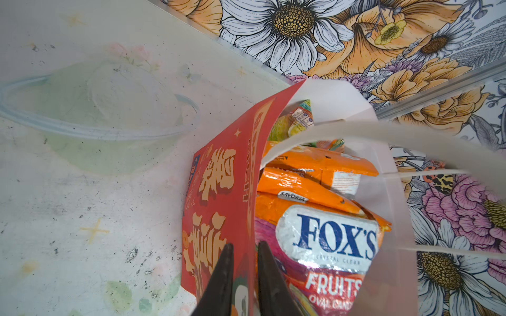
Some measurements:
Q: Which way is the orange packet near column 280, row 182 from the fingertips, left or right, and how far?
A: right by 0.024m
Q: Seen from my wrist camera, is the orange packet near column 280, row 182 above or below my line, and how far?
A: up by 0.018m
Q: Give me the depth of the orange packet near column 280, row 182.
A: about 0.118m
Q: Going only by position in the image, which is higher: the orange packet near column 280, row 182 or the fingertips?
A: the orange packet near column 280, row 182
